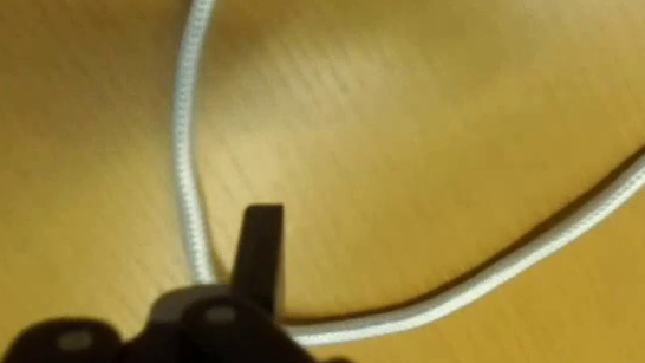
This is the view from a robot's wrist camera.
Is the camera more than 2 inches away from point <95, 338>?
yes
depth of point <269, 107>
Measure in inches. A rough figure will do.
9 inches
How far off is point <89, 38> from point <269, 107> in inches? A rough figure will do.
2 inches
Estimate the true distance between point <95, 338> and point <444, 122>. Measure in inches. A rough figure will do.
6 inches
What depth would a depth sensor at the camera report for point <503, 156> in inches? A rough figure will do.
10 inches
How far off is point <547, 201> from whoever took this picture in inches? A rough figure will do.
10 inches
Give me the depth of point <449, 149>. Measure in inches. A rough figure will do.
10 inches
